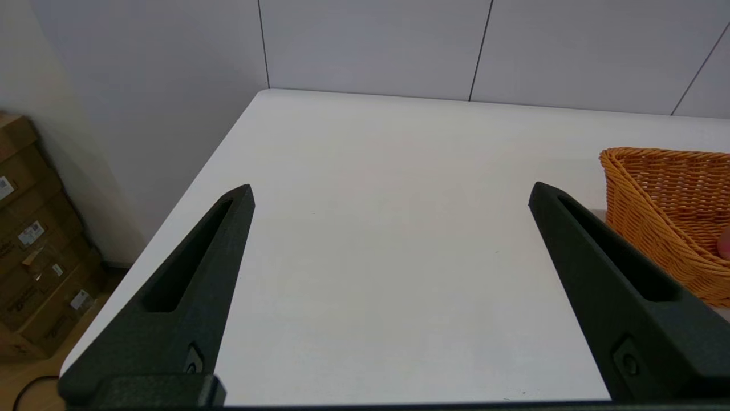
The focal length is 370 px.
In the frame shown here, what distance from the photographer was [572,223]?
9.8 centimetres

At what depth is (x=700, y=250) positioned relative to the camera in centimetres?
29.7

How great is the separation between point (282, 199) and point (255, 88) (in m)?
0.36

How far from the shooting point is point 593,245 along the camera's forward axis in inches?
3.54

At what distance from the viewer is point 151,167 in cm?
85.7

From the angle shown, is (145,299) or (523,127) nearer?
(145,299)

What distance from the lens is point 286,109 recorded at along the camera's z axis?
0.64 meters

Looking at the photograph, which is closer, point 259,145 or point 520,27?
point 259,145

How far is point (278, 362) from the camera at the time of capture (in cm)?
29.5

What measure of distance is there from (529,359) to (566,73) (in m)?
0.58

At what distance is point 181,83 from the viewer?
28.04 inches

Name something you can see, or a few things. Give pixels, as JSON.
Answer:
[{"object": "basket", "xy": [665, 200]}]

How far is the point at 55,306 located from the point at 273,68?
926mm

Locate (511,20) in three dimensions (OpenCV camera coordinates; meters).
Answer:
(0.242, -0.325, 0.625)

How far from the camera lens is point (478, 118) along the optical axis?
66.9 centimetres

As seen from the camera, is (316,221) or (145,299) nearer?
(145,299)

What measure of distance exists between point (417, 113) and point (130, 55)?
1.793 ft

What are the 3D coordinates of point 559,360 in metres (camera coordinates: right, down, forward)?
(0.163, 0.130, 0.316)
